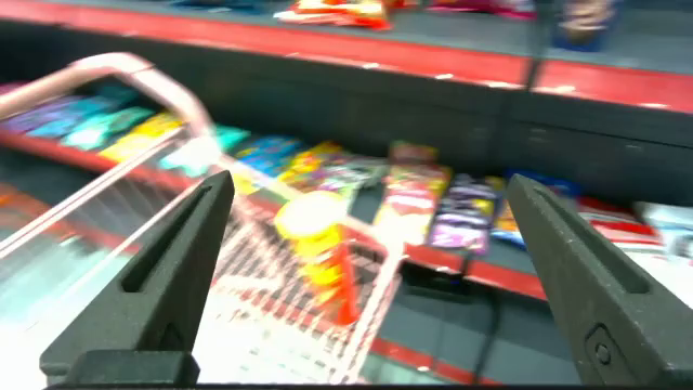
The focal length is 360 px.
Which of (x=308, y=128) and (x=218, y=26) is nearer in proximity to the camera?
(x=218, y=26)

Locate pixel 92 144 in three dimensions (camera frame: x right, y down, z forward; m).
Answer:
(-0.723, -0.158, 1.002)

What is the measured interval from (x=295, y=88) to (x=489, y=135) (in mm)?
512

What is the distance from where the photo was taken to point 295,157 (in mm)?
937

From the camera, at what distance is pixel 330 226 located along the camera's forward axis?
388mm

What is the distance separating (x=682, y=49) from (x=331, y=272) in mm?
500

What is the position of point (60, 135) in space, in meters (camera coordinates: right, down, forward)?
(-0.851, -0.191, 1.043)

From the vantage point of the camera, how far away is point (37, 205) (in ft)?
4.67

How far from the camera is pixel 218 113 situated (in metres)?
1.10

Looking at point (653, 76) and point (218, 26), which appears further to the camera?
point (218, 26)

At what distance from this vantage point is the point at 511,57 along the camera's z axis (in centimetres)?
43.8

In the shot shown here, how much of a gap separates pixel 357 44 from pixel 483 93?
0.39 meters

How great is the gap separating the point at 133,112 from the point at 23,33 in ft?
1.57

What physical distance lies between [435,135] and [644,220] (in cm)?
47.6

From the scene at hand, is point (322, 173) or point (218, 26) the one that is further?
point (322, 173)

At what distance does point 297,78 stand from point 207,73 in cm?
29.2

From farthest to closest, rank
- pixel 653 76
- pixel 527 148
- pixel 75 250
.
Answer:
1. pixel 75 250
2. pixel 527 148
3. pixel 653 76

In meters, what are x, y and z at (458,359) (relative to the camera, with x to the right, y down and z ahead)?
(0.310, 0.435, 0.958)

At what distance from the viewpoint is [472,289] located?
1050 millimetres

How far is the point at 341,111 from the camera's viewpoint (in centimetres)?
94.0

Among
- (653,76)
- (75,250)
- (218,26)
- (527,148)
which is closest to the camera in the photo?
(653,76)

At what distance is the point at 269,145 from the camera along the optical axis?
0.98 meters

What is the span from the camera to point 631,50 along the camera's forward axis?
0.43m
